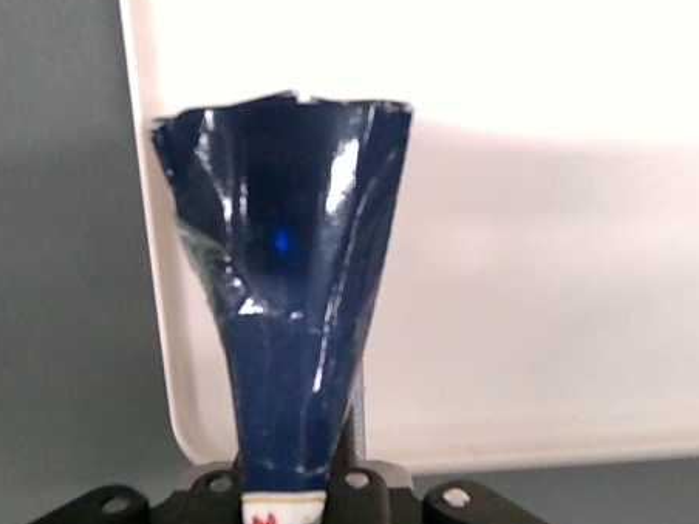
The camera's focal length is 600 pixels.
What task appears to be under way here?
A packet seems to be being picked up from or placed into a tray.

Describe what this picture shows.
A shiny dark blue packet is held in a black gripper, with a pale tray on a grey surface behind it.

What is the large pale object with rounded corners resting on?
A grey surface

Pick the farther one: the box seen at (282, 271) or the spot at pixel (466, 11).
The spot at pixel (466, 11)

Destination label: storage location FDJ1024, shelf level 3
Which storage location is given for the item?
FDJ1024

